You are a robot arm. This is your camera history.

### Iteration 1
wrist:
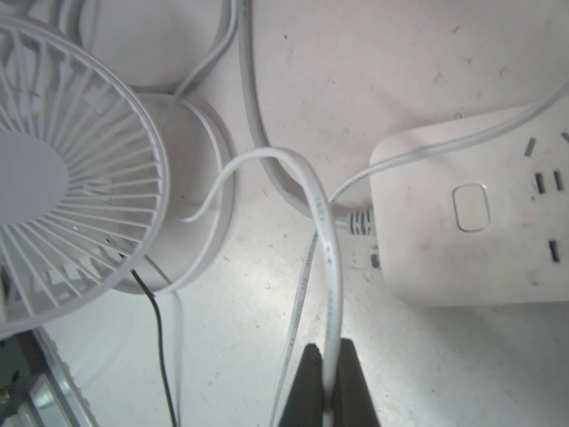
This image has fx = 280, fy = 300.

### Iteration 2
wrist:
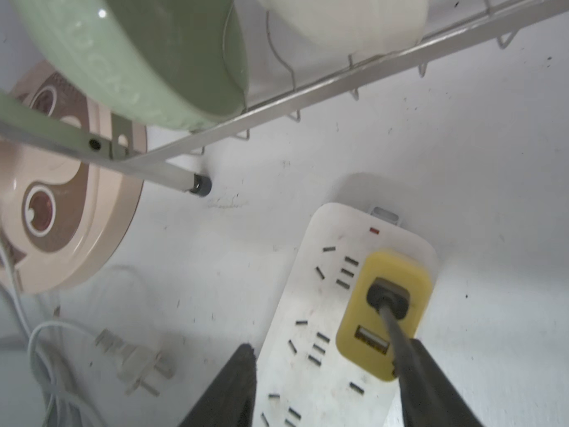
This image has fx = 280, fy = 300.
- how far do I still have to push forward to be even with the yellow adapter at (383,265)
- ~3 cm
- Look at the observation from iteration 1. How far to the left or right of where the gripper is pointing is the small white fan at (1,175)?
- left 14 cm
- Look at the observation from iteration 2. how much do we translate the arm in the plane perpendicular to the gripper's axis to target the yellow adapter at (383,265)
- right 3 cm / up 0 cm
